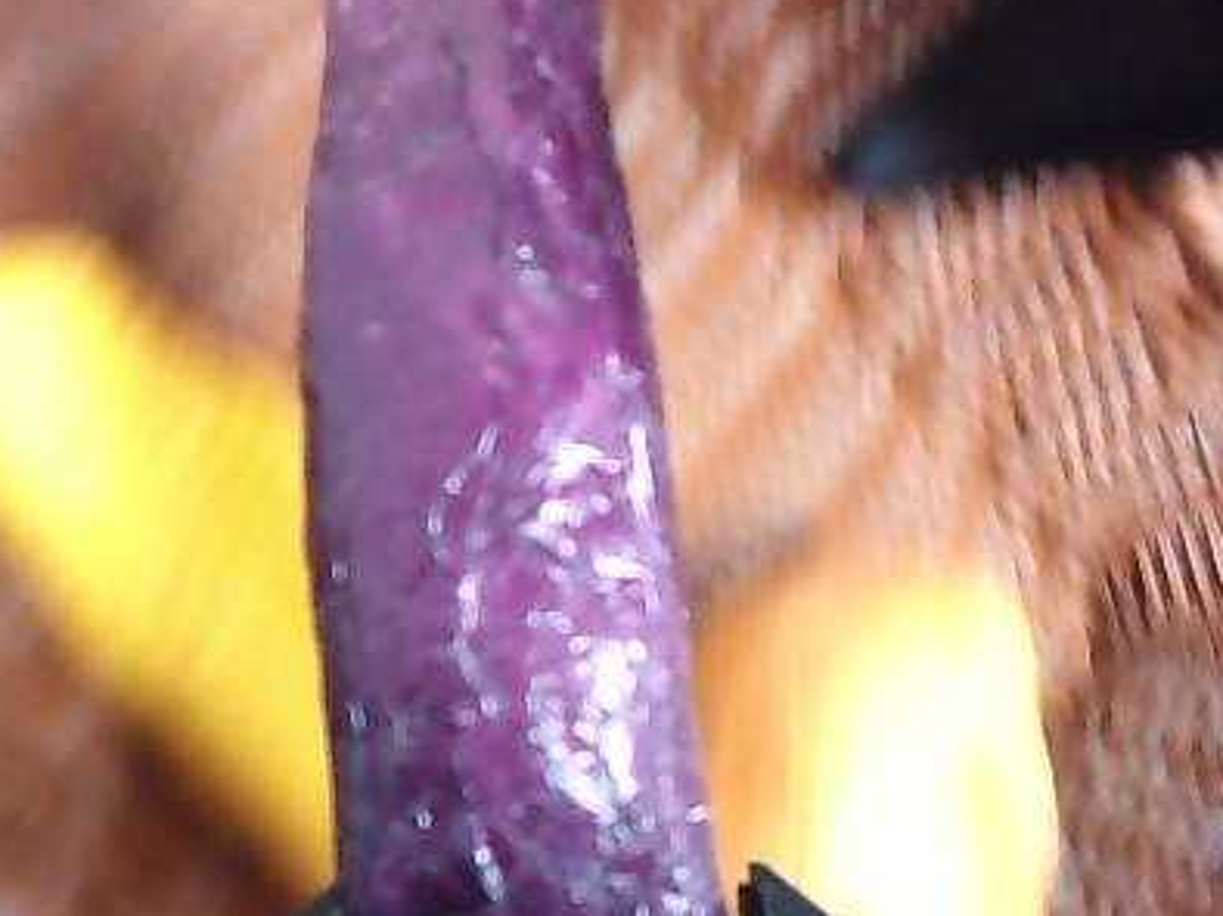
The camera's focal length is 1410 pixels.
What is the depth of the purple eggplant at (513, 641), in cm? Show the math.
Actual size ≈ 2.8 cm
Endpoints: (326, 666), (683, 620)
Size in pixels = √((683 - 326)² + (666 - 620)²) = 360 px
Distance from the camera = focal length × actual size / size in pixels = 1410 × 2.8 / 360 = 11.0 cm
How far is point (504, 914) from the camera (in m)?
0.102
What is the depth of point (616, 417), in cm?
10.9
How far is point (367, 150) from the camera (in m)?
0.116
